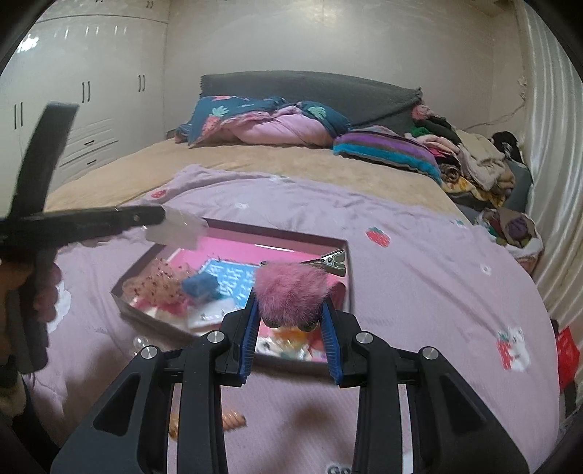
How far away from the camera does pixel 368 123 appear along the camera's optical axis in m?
1.677

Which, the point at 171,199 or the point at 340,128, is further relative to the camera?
the point at 340,128

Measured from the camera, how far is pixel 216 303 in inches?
10.43

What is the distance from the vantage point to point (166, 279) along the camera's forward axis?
0.884 ft

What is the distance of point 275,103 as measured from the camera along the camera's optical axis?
1229 millimetres

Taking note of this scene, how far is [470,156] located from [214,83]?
242.2cm

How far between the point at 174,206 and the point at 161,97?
2.715 metres

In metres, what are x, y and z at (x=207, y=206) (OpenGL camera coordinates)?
(-0.192, 0.078, -0.497)

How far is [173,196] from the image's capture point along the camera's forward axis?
0.541 meters

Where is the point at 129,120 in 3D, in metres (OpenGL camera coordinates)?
(-1.795, 1.333, -1.749)

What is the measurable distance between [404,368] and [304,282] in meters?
0.060

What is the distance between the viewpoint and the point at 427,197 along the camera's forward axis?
2.388 feet

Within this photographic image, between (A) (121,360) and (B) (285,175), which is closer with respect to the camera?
(A) (121,360)

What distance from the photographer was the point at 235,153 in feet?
3.458

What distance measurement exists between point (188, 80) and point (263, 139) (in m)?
1.802

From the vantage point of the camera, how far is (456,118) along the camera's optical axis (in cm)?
146.8

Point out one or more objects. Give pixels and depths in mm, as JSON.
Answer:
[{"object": "orange spiral clip", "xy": [233, 420], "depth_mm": 151}, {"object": "sequined bow", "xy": [156, 286], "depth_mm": 257}, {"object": "pink fluffy hair clip", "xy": [291, 291], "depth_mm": 101}]

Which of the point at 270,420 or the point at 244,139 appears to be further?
the point at 244,139
